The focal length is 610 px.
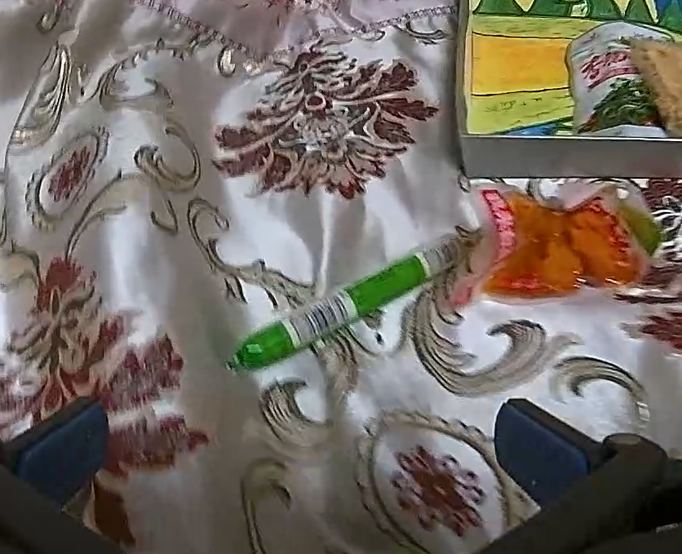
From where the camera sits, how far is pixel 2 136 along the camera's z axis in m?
0.375

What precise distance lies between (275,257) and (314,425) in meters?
0.112

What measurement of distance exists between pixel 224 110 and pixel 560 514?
1.421 feet

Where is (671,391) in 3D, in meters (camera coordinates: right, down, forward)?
(0.144, 0.050, 0.232)

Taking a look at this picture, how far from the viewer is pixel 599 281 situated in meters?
0.300

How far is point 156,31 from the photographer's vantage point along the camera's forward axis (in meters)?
0.445

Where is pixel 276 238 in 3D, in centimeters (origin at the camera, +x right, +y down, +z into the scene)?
(-3.7, -2.2, 34.6)

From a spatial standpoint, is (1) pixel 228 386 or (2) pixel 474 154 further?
(2) pixel 474 154

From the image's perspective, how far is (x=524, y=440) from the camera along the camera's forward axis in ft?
0.400

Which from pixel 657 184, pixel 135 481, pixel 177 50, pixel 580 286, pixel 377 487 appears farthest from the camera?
pixel 177 50

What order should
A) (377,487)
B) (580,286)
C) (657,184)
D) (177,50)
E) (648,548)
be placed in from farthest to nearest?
(177,50)
(657,184)
(580,286)
(377,487)
(648,548)

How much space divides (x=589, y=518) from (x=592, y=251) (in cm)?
25.4

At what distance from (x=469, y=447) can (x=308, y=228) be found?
164 mm

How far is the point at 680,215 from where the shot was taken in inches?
12.66

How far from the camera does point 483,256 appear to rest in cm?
30.4

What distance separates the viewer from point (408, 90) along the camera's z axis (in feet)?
1.367

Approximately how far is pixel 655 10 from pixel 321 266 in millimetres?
396

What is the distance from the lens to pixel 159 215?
1.004 ft

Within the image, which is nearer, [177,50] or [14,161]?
[14,161]

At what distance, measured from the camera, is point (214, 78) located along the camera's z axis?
475mm

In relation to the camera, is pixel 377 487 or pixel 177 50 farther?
pixel 177 50

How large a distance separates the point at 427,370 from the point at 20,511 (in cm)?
21.8

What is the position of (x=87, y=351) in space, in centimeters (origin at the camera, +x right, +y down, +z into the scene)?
(-10.9, 3.3, 24.4)
